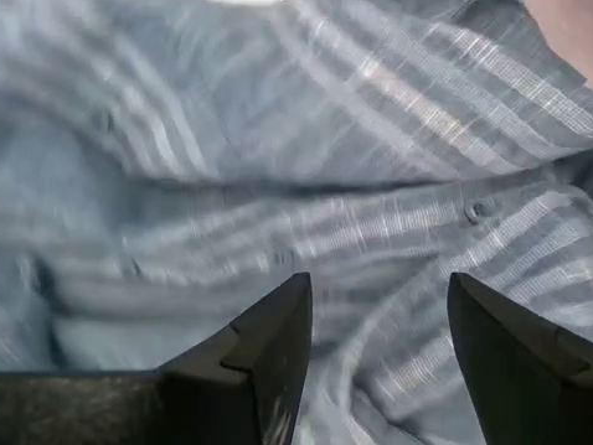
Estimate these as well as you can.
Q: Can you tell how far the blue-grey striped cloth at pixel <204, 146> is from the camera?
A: 22.0 cm.
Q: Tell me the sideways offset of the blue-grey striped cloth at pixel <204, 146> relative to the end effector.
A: Left: 8.6 cm.
